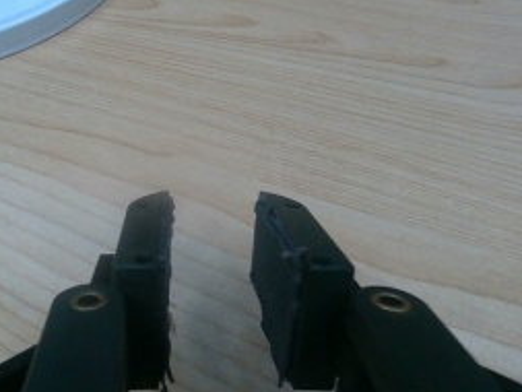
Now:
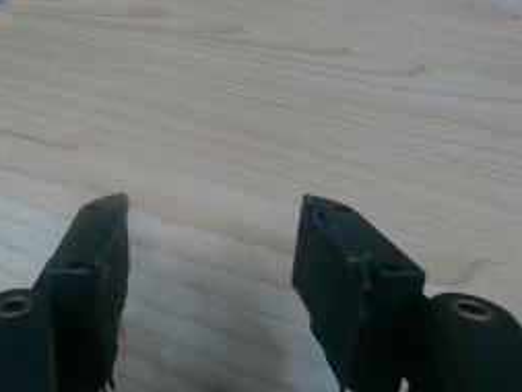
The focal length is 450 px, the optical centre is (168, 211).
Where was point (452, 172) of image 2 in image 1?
out of view
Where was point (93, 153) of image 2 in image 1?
[188, 162]
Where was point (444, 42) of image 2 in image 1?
out of view
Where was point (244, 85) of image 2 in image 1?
[336, 97]
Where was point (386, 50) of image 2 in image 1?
[488, 61]
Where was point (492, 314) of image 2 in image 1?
on the gripper
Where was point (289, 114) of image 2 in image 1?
[384, 127]
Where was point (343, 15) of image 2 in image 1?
[440, 24]
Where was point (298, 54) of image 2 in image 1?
[392, 65]
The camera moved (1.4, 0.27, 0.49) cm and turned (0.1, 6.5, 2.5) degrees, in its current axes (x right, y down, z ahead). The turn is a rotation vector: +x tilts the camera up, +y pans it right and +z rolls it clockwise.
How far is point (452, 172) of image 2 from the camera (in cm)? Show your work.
Match in image 1: out of view, so can't triangulate
Depth: about 15.5 cm
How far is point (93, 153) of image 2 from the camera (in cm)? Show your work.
Match in image 1: (188, 162)
Lens distortion: small
Corrected for the turn = (188, 162) rotated by (-0.1, -6.5, -2.5) degrees = (135, 163)
Disparity in x = 135 - 93 = 42 px
Pixels from centre = 135 - 168 = -33 px
Depth = (focal length * move right - pixels from centre * move ahead) / disparity = (450 * 1.4 - (-33) * 0.49) / 42 = (630 - (-16.17)) / 42 = 646.17 / 42 = 15.4 cm
